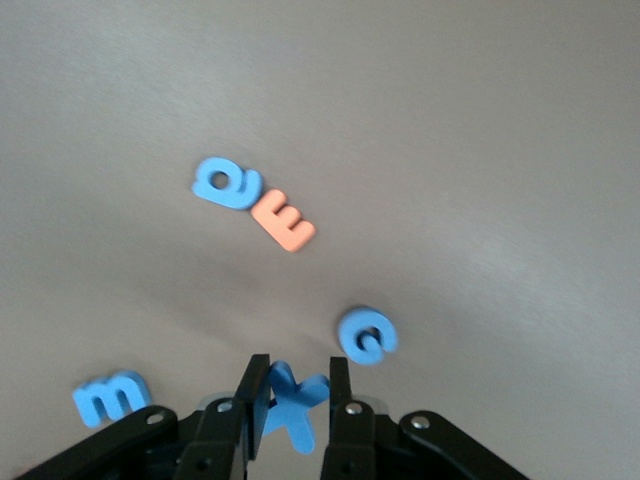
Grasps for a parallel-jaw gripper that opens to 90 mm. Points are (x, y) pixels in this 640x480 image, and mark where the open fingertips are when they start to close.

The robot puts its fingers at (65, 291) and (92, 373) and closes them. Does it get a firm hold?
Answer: No

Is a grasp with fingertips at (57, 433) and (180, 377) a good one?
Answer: Yes

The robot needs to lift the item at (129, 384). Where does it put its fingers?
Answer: [[93, 359], [130, 426]]

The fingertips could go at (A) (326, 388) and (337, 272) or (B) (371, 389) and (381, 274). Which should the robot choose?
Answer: B

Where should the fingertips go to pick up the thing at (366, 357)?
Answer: [[326, 353], [406, 313]]

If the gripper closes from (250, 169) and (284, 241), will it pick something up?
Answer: No

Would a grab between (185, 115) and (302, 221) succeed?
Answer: No

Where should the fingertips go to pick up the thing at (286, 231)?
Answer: [[178, 183], [329, 226]]

